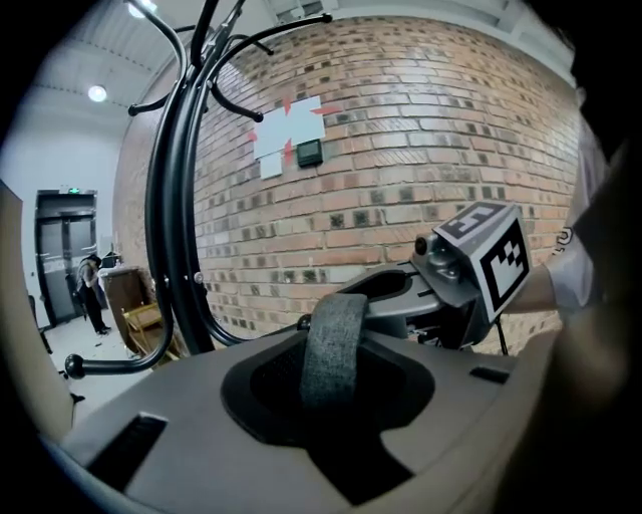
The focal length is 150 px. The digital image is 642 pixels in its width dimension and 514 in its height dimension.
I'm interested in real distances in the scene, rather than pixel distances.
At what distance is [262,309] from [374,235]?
531 millimetres

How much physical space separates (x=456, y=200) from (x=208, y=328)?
632mm

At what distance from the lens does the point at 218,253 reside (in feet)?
2.06

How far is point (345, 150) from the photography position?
0.43 meters

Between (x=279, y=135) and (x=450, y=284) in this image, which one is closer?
(x=450, y=284)

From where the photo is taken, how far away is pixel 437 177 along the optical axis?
370mm

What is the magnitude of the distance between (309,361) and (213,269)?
2.555ft

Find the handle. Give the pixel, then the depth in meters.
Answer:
[336,336], 0.091 meters

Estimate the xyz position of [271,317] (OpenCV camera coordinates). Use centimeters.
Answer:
(-21.9, 25.6, 59.4)

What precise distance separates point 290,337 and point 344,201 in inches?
17.20

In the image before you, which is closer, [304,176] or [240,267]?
[304,176]

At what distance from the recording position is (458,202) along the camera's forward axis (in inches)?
14.29

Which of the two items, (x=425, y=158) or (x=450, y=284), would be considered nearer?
(x=450, y=284)

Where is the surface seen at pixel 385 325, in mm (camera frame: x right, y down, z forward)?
(43, 48, 95)

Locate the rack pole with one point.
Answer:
(172,202)

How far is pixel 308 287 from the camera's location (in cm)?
52.8

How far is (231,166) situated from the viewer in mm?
547

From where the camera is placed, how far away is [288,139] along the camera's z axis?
466 millimetres

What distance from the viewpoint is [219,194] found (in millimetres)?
585
